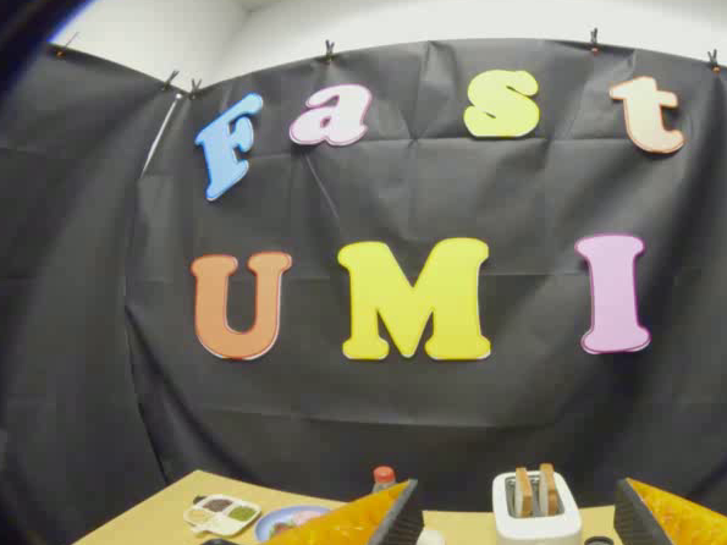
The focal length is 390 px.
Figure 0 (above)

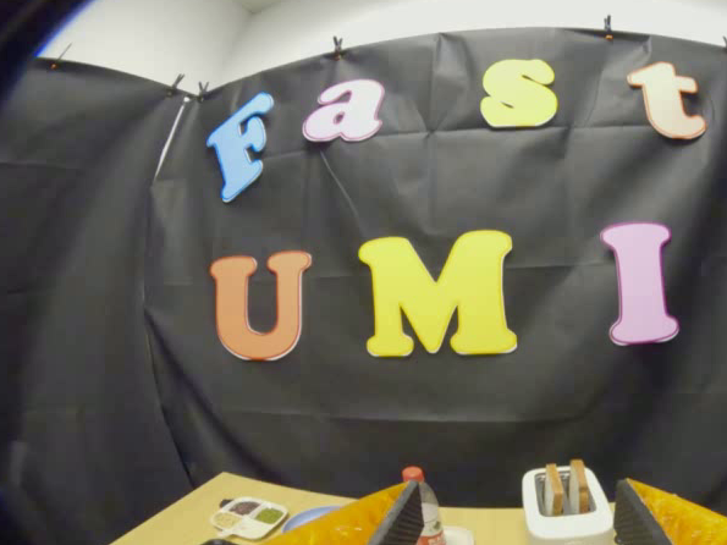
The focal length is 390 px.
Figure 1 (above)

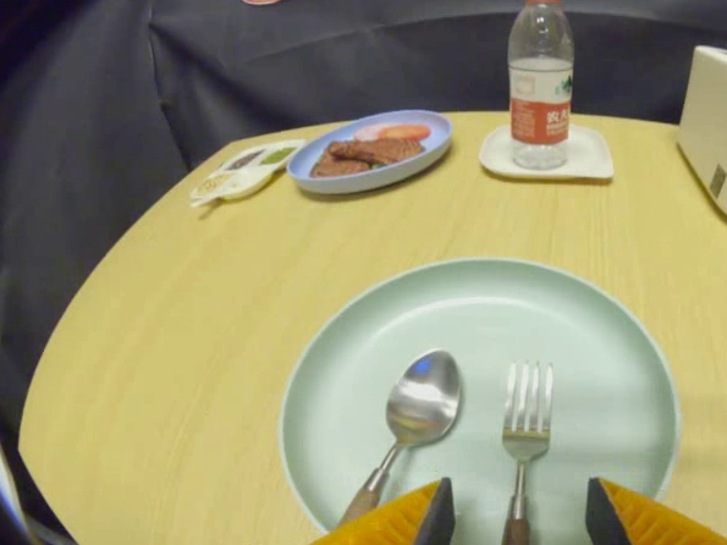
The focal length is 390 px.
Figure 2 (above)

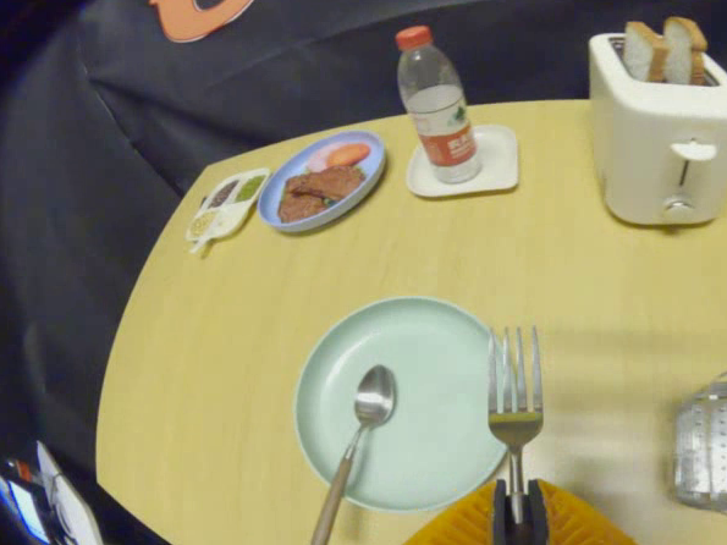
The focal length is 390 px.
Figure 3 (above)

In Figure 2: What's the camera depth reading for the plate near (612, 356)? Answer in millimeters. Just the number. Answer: 178
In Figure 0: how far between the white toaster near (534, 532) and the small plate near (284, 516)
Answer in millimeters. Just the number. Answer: 539
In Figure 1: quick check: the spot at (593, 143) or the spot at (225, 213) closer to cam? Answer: spot at (593, 143)
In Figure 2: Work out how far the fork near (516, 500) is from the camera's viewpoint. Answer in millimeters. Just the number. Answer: 136
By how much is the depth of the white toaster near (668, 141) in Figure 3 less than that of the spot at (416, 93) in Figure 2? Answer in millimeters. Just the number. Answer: 433
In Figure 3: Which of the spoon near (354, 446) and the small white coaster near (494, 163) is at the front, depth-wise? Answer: spoon
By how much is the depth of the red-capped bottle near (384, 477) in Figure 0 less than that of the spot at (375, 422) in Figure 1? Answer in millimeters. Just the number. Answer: 352
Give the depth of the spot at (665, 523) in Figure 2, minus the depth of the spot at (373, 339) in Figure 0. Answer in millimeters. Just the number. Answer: -837
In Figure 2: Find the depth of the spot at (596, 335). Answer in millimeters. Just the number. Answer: 191
